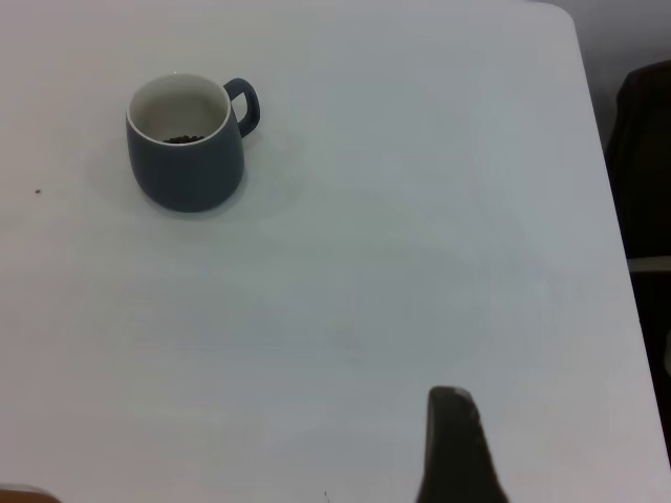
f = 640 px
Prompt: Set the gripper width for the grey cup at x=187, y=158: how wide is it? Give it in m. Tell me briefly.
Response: That'd be about 0.089 metres.

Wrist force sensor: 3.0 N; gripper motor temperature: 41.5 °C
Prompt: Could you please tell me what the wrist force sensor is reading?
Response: The wrist force sensor is reading 3.0 N.

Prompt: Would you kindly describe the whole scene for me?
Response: A dark blue-grey mug with a pale interior sits towards the upper left of a plain, light-coloured tabletop. Most of the surface is empty, with a dark object poking in at the bottom edge and a bit of something orange-brown in the bottom left corner. Beyond the table's right edge there are some dark shapes.

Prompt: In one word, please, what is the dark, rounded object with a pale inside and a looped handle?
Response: Mug

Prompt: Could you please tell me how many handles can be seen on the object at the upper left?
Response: Just one

